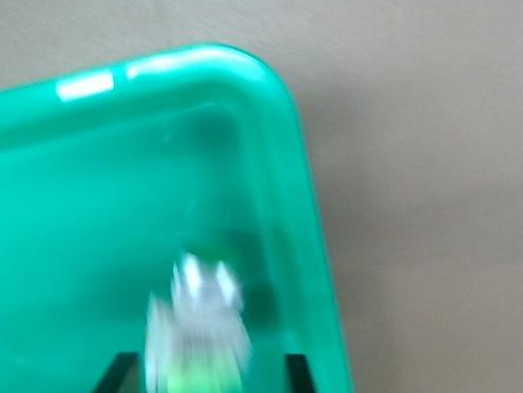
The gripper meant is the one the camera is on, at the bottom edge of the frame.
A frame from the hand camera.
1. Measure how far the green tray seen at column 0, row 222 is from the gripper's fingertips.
about 0.134 m
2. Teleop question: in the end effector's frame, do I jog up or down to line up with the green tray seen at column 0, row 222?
up
